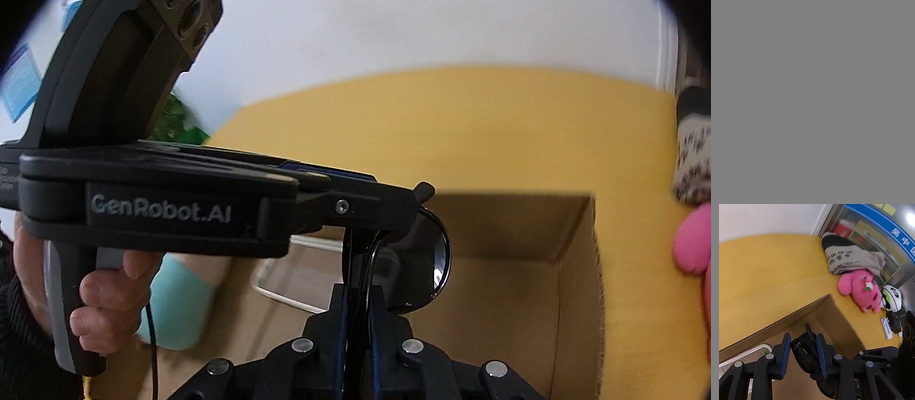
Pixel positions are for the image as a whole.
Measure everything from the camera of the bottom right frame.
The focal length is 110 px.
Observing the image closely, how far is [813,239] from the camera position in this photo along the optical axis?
64.6cm

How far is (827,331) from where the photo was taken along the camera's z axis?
10.61 inches

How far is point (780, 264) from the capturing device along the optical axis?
35.0cm

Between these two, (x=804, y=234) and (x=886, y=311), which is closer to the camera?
(x=886, y=311)

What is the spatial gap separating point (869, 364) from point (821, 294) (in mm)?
298

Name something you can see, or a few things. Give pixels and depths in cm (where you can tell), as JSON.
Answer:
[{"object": "pink plush", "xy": [862, 291], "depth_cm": 36.0}, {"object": "folded cloth bag", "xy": [849, 258], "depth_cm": 41.6}, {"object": "sunglasses", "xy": [804, 353], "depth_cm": 10.4}, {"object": "cardboard box", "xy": [787, 325]}, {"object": "panda plush", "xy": [890, 296], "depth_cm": 47.5}, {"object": "yellow table", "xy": [735, 279], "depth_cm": 23.8}]

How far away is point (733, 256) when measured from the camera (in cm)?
28.0

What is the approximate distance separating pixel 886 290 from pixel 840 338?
17.48 inches

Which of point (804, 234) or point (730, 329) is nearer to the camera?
point (730, 329)

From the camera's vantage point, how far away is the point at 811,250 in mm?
513

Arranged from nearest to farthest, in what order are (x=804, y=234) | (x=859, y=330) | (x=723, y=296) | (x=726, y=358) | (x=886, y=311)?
(x=726, y=358)
(x=723, y=296)
(x=859, y=330)
(x=886, y=311)
(x=804, y=234)

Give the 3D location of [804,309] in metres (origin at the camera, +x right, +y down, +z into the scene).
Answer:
(-0.024, 0.015, 0.196)

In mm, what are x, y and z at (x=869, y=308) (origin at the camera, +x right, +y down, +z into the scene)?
(209, 22, 381)

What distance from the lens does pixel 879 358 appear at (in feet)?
0.38

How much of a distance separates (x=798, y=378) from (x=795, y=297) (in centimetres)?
21.2

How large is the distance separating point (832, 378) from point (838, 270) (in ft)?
1.43

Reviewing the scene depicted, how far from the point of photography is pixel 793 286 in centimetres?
31.8

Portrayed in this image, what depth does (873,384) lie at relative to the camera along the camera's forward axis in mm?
45
